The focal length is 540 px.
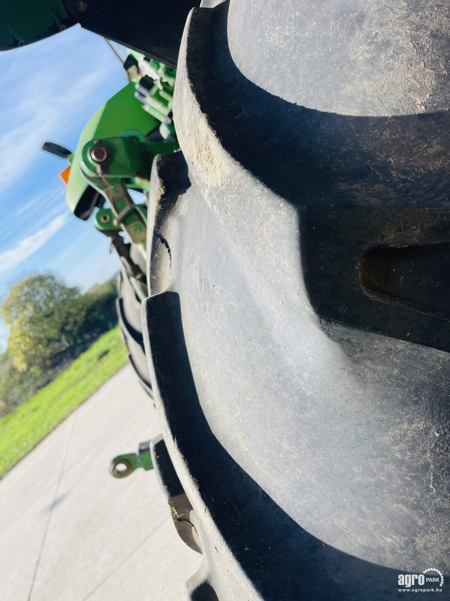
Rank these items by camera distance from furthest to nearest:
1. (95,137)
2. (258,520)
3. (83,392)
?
(83,392) → (95,137) → (258,520)

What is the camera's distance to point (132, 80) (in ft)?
7.62

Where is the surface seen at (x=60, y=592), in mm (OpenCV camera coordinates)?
(-956, 1699, 3129)

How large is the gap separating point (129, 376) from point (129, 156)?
18.1 ft

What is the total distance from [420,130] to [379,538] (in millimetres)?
605

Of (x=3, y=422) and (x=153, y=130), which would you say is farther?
(x=3, y=422)

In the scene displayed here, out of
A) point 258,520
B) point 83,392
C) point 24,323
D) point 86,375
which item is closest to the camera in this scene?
point 258,520

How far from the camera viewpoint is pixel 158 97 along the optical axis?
1.87 metres

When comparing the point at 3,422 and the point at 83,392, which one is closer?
the point at 83,392

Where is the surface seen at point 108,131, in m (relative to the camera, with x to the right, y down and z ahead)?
(-0.47, -0.68, 2.18)

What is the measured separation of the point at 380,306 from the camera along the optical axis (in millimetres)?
773

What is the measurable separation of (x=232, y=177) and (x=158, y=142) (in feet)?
4.01

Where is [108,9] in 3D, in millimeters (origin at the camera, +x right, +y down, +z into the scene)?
(-364, -907, 1679)

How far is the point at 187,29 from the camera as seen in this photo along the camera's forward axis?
1121 millimetres

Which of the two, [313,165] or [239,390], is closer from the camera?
[313,165]

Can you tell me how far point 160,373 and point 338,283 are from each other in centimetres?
62

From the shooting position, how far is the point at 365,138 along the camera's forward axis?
80 cm

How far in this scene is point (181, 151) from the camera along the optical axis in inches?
52.4

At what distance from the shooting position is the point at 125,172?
175cm

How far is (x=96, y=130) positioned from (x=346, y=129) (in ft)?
5.25

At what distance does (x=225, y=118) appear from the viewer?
968 millimetres

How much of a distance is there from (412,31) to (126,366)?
7.77 m

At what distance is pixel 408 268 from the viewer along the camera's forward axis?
0.80m
